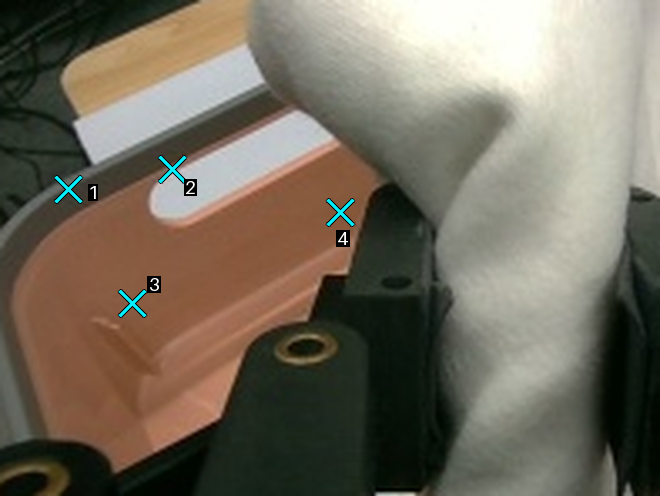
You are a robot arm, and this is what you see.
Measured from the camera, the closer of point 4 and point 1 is point 1.
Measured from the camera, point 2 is 11 inches away.
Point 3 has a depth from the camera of 12 inches.
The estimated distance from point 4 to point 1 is 4 inches.
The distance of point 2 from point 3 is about 2 inches.
